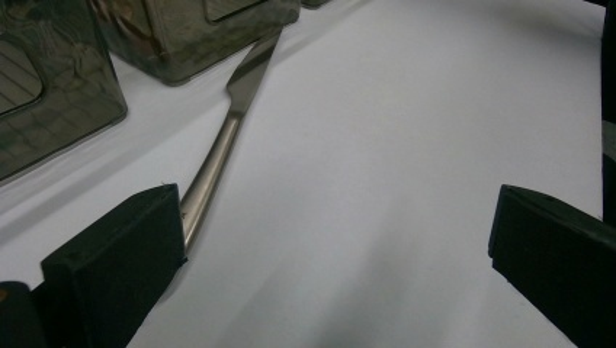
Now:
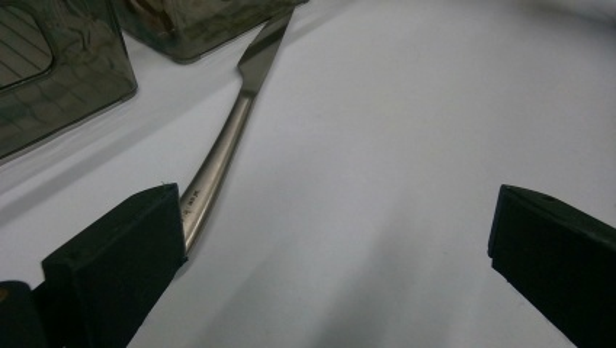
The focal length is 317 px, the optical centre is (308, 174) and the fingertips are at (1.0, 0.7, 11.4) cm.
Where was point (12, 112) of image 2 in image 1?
[3, 139]
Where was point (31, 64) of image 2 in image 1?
[26, 92]
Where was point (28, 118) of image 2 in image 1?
[19, 144]
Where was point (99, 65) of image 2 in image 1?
[90, 90]
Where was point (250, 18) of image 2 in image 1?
[239, 39]
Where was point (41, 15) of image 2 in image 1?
[30, 47]
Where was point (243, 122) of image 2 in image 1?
[231, 143]
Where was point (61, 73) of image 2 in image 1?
[52, 99]
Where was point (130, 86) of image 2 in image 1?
[120, 109]
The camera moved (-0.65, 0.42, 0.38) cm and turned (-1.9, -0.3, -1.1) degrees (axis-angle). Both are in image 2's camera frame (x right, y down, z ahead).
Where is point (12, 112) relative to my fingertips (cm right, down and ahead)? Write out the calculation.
Same point in image 1: (3, 139)
Lens distortion: small
Corrected for the turn = (3, 139) rotated by (1.9, 0.3, 1.1) degrees = (6, 123)
Parallax in y = 123 - 112 = 11 px
Pixels from centre = 123 - 174 = -51 px
Depth = (focal length * move down - pixels from centre * move ahead) / parallax = (317 * 0.42 - (-51) * 0.38) / 11 = (133.14 - (-19.38)) / 11 = 152.52 / 11 = 13.9 cm
Right of the camera = (x - centre x) * depth / focal length = (12 - 308) * 13.9 / 317 = -13.0 cm
Down from the camera = (y - centre y) * depth / focal length = (112 - 174) * 13.9 / 317 = -2.7 cm
Offset = (right, down, depth) - fingertips = (-13.0, -2.7, 13.9) - (1.0, 0.7, 11.4) = (-14.0, -3.4, 2.5) cm
Between the fingers? no
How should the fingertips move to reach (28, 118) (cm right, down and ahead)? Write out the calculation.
Same point in image 1: (19, 144)
Lens distortion: small
Corrected for the turn = (19, 144) rotated by (1.9, 0.3, 1.1) degrees = (22, 128)
Parallax in y = 128 - 118 = 10 px
Pixels from centre = 128 - 174 = -46 px
Depth = (focal length * move down - pixels from centre * move ahead) / parallax = (317 * 0.42 - (-46) * 0.38) / 10 = (133.14 - (-17.48)) / 10 = 150.62 / 10 = 15.1 cm
Right of the camera: about -13.5 cm
Down from the camera: about -2.7 cm
Offset = (right, down, depth) - fingertips = (-13.5, -2.7, 15.1) - (1.0, 0.7, 11.4) = (-14.5, -3.4, 3.7) cm
Between the fingers? no
